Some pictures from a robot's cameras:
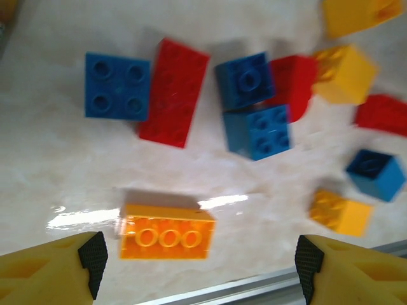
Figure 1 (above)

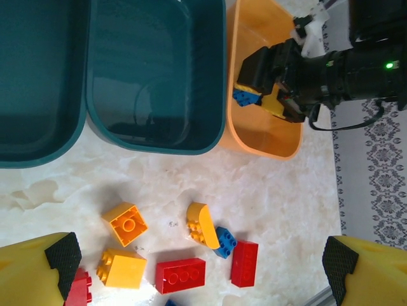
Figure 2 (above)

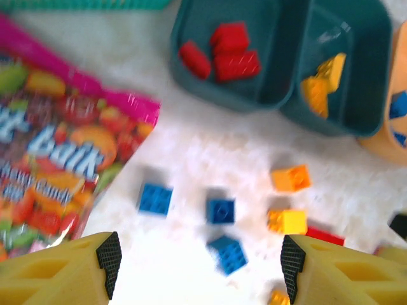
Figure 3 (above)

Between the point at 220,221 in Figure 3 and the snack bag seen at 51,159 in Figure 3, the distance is 20.0 centimeters.
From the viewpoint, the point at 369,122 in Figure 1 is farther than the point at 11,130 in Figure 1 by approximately 7.9 centimeters.
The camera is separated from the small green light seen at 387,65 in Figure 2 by 23.3 centimeters.
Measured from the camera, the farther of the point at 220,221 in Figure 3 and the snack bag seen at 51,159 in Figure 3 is the point at 220,221 in Figure 3.
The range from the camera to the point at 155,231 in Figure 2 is 32.2 centimeters.
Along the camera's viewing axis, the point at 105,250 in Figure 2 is 28.6 centimeters out.
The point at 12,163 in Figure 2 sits 18.9 centimeters from the camera.
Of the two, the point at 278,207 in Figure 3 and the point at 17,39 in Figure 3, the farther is the point at 278,207 in Figure 3.
